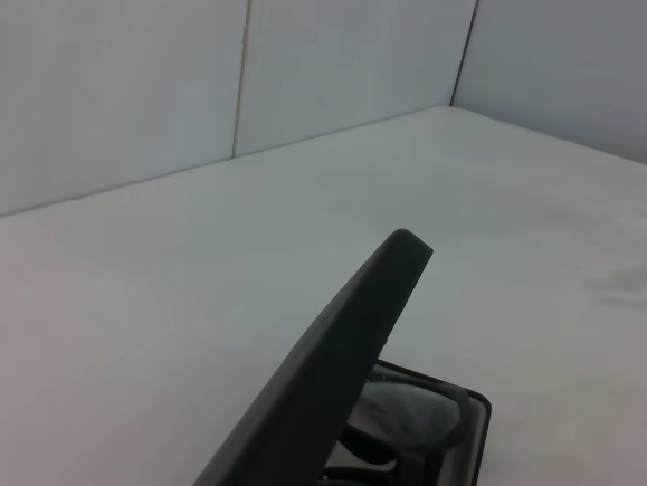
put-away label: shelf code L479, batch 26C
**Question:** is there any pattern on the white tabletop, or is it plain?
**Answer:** it's plain, with just some soft shadows and faint reflections on it.

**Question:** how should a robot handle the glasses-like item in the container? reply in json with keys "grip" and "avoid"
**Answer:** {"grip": "hold gently by the dark frame", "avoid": "pressing on or scratching the lens"}

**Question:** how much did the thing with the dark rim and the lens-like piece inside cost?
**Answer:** can't tell from the photo

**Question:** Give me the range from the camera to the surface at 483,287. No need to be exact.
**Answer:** ~409 millimeters

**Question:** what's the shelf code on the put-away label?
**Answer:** it's L479

